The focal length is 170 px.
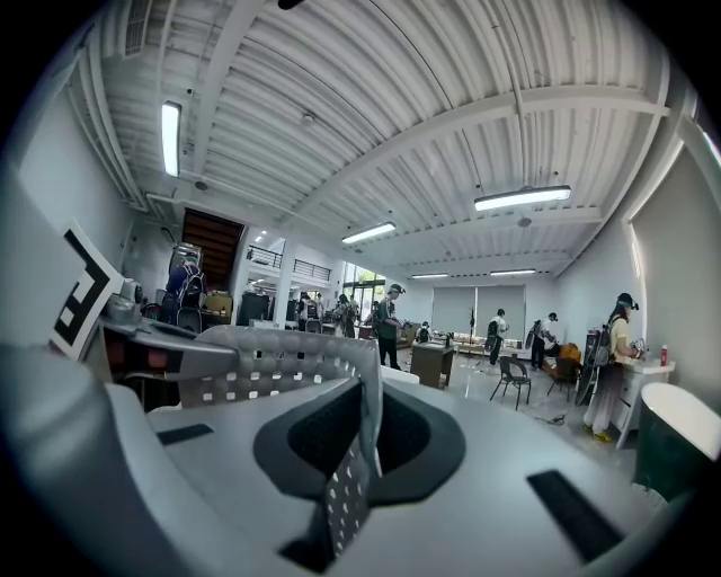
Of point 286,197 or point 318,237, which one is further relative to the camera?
point 318,237

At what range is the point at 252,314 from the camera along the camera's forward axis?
9.659 ft

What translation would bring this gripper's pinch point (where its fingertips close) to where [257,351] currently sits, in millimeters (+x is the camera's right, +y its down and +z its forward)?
(-112, 11, 58)

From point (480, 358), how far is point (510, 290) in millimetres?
2195

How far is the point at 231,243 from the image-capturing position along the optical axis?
3.129 meters

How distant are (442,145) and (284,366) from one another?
212.9cm

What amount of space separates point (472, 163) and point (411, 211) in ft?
3.828

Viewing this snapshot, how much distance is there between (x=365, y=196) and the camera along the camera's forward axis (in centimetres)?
228.6

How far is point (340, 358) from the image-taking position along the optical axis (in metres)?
0.200

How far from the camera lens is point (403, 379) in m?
1.472

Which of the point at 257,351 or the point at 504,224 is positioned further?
the point at 504,224

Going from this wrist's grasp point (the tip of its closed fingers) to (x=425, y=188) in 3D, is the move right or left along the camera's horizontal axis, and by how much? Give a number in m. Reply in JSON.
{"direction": "right", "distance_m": 0.806}

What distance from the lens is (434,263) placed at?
444.6 centimetres

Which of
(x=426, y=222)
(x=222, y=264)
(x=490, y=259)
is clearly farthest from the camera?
(x=490, y=259)

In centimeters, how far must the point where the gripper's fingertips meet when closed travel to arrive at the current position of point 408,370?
365.1

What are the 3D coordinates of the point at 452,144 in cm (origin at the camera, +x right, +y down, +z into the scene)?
(87.7, -148.4, 126.7)

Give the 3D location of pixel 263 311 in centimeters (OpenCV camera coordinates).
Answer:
(-204.0, 37.7, 310.3)

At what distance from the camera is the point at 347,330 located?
374.8cm

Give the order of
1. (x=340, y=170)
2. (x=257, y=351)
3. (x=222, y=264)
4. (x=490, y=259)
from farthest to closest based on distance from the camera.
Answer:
1. (x=490, y=259)
2. (x=222, y=264)
3. (x=340, y=170)
4. (x=257, y=351)

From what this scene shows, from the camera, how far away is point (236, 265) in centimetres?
308.4

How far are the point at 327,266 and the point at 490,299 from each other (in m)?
4.779

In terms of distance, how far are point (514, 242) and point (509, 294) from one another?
6.234 ft

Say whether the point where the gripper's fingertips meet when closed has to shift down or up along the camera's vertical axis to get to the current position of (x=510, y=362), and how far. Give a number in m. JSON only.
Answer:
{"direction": "down", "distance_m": 0.971}

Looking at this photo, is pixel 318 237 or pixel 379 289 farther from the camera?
pixel 379 289

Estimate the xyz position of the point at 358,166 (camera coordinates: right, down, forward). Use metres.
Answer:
(-0.064, -1.362, 1.578)

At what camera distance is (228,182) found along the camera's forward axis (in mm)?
1865

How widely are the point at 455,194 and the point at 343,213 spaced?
1.798 metres
